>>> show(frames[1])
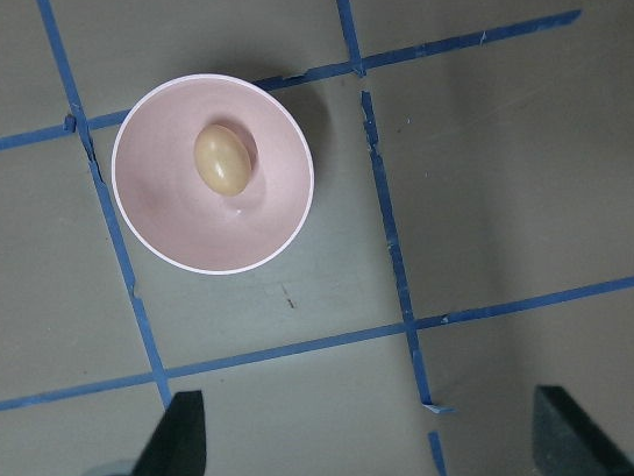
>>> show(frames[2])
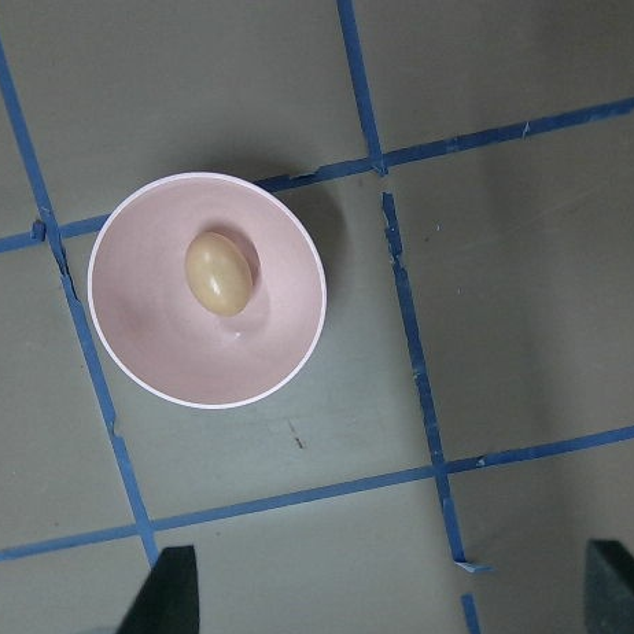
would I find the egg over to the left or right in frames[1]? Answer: left
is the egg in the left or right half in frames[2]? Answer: left
